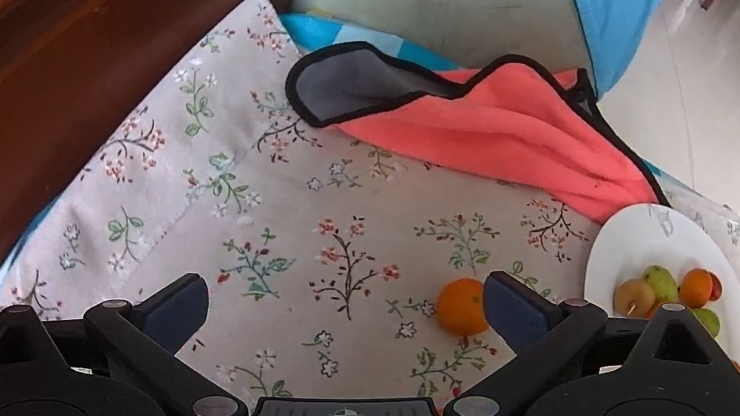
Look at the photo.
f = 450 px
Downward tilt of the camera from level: 55°
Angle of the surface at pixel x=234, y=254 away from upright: 90°
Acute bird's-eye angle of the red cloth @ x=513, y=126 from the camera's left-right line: 11°
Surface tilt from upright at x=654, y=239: 75°
